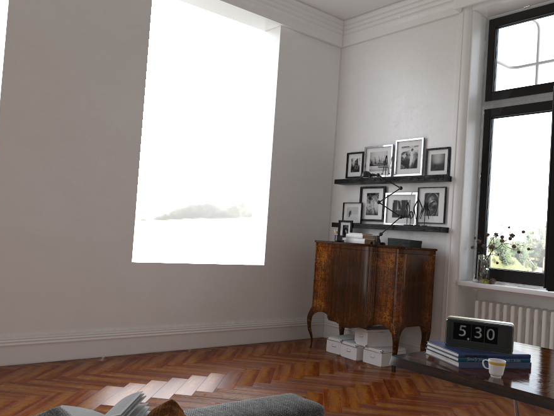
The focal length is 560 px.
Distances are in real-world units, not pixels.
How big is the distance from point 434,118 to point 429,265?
1.56m

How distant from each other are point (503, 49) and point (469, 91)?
1.88ft

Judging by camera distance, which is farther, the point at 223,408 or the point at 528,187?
the point at 528,187

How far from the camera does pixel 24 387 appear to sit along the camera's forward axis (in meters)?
4.03

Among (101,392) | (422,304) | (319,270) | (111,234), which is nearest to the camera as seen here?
(101,392)

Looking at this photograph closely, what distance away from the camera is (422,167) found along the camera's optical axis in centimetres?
602

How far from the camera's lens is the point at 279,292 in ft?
21.4

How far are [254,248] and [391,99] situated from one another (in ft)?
7.66

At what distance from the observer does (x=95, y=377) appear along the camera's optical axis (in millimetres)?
4415

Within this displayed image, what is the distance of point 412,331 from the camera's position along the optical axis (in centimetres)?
597

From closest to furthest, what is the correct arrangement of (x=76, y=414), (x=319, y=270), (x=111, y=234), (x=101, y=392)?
(x=76, y=414) → (x=101, y=392) → (x=111, y=234) → (x=319, y=270)

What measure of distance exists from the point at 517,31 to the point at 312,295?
11.4ft

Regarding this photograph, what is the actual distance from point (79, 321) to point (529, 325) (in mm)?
4107

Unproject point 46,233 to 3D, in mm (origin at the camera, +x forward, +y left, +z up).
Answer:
(4795, 1997, -221)

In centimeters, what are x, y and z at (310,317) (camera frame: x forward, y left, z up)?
(624, -38, -123)

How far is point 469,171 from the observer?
5711 millimetres

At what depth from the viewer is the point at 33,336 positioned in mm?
4720

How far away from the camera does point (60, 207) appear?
16.0 feet

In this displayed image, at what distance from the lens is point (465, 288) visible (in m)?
5.69

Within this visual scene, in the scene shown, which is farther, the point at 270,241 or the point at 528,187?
the point at 270,241

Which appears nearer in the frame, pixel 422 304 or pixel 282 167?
pixel 422 304

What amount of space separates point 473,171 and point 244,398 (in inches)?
131

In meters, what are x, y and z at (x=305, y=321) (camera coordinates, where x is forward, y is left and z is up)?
(6.77, -0.35, -1.38)
